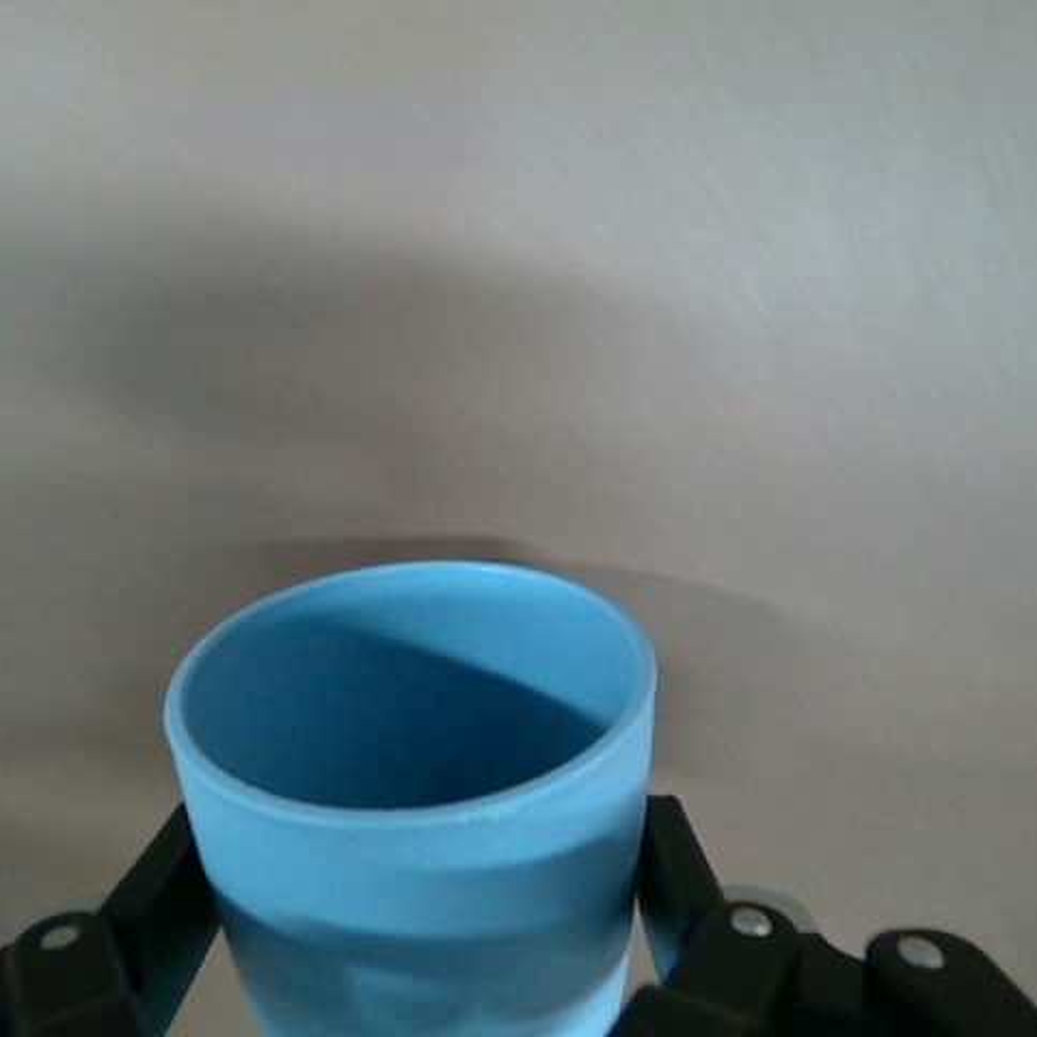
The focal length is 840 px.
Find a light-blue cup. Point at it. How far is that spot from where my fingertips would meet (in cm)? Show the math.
Where the fingertips would meet: pixel (432, 826), depth ≈ 16.4 cm
Light-blue cup: pixel (411, 744), depth ≈ 16.8 cm
Ahead = object depth - fingertip depth = 16.8 - 16.4 = 0.4 cm
Right of the fingertips ≈ -0.4 cm
Down from the fingertips ≈ -1.5 cm
Distance = √(ahead² + right² + down²) = √(0.4² + (-0.4)² + (-1.5)²) = 1.6 cm
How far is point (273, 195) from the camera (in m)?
0.17
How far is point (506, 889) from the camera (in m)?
0.11
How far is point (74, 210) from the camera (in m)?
0.17
